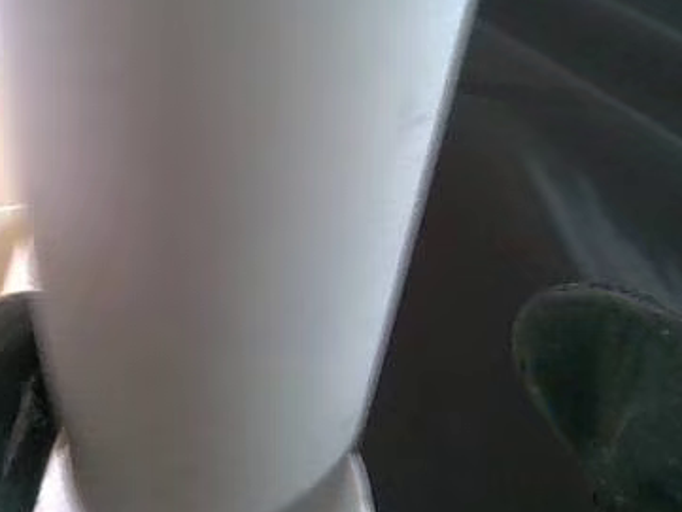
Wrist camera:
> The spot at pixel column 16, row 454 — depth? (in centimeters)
7.3 cm
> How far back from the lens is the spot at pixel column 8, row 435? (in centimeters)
7.1 cm
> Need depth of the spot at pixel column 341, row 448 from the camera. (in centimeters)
8.6 cm
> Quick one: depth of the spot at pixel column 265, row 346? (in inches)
2.6 in
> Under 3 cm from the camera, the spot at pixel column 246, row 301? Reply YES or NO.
NO
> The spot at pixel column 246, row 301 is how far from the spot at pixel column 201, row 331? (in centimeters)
0.5 cm
